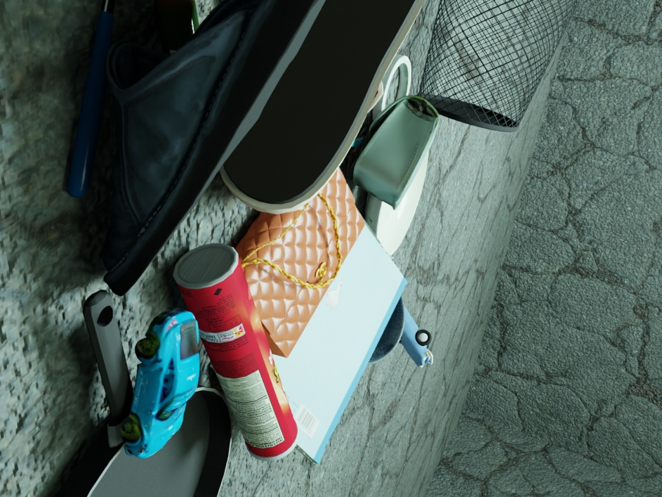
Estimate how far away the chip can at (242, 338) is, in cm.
54.0
